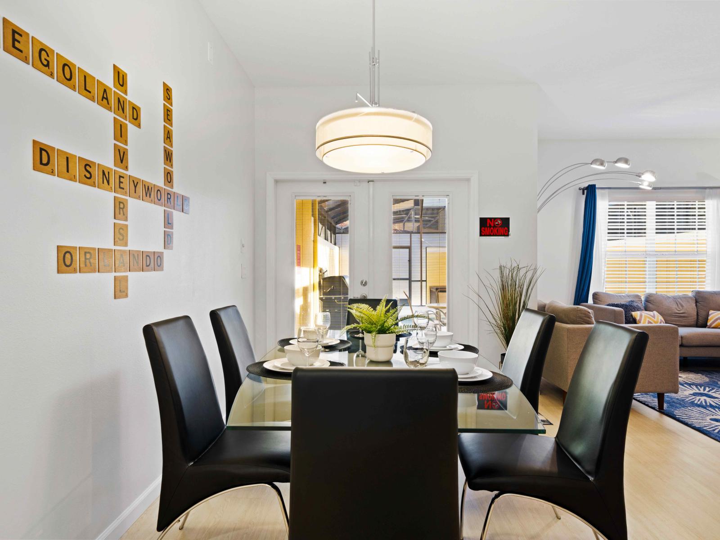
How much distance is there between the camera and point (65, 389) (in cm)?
158

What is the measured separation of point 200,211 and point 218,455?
5.31ft

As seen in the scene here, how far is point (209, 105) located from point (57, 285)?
1.80 metres

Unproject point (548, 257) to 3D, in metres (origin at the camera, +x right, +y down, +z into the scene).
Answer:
(2.39, -0.16, 5.82)

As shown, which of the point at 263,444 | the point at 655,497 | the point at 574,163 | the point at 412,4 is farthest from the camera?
the point at 574,163

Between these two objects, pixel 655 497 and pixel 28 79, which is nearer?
pixel 28 79

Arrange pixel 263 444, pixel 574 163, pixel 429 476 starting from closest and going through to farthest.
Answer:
1. pixel 429 476
2. pixel 263 444
3. pixel 574 163

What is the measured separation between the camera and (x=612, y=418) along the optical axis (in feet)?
4.55

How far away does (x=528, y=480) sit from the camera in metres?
1.48

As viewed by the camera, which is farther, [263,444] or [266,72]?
[266,72]

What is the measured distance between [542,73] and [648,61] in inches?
30.0

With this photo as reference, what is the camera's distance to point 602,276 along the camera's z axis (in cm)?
582

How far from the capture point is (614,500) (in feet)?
4.67

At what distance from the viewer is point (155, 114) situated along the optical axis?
2230mm

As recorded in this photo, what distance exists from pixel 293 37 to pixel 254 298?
6.85 ft

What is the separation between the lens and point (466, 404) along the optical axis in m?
1.46

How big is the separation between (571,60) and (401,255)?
2039 mm

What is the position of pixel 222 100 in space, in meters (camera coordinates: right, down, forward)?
(-0.96, -1.18, 3.18)

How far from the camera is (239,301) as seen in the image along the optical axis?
3.58 meters

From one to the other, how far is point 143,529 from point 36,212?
1417mm

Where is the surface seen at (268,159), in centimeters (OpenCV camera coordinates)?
(-80, -98, 403)

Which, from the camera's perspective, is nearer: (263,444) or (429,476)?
(429,476)

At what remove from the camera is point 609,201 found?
586 centimetres
